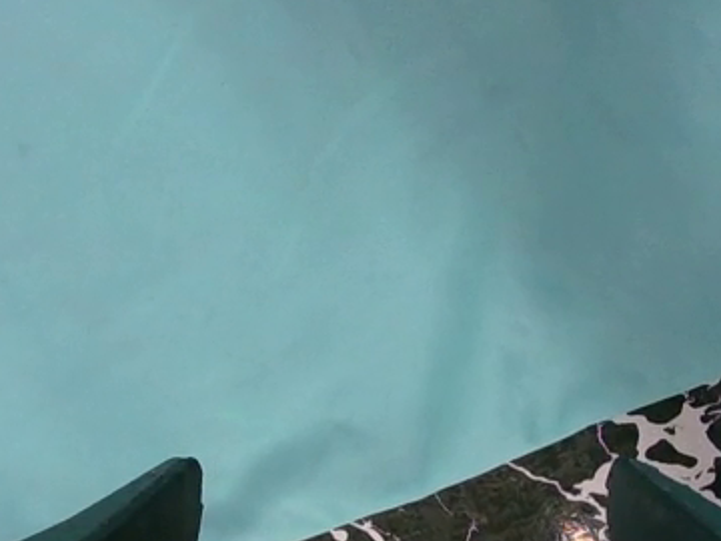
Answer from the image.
Q1. In order to align with the cloth at (337, 195), should the arm translate left or right?
A1. Left.

